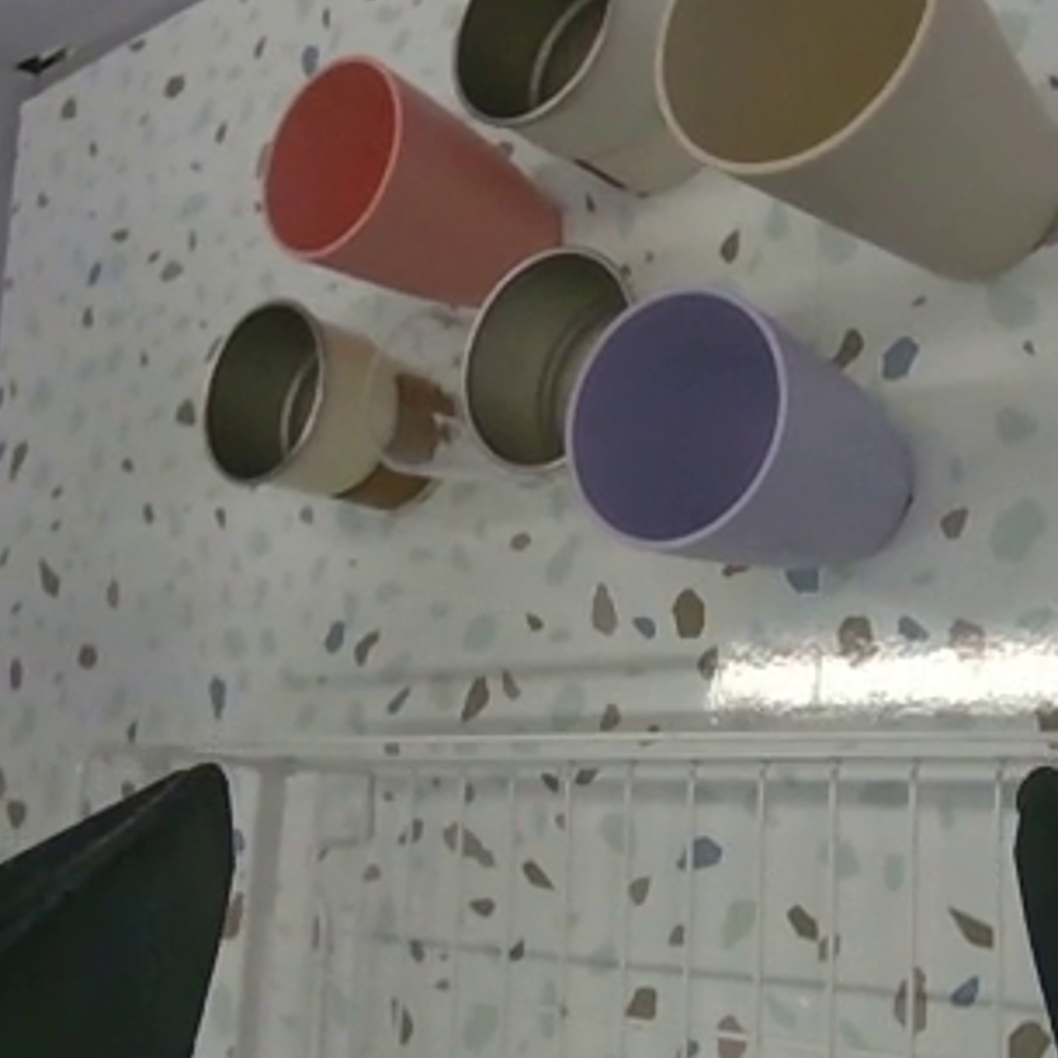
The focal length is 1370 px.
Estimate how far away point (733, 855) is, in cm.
48.5
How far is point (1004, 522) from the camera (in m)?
0.44
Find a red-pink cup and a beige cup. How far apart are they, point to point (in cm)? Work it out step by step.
Red-pink cup: at (386, 195), depth ≈ 48.7 cm
Beige cup: at (556, 39), depth ≈ 52.1 cm
Difference in the image plane ≈ 9.2 cm
Depth difference = 52.1 - 48.7 = 3.4 cm
Straight-line distance = sqrt(difference in the image plane^2 + depth difference^2) = sqrt(9.2^2 + 3.4^2) = 9.8 cm
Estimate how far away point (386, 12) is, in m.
0.66
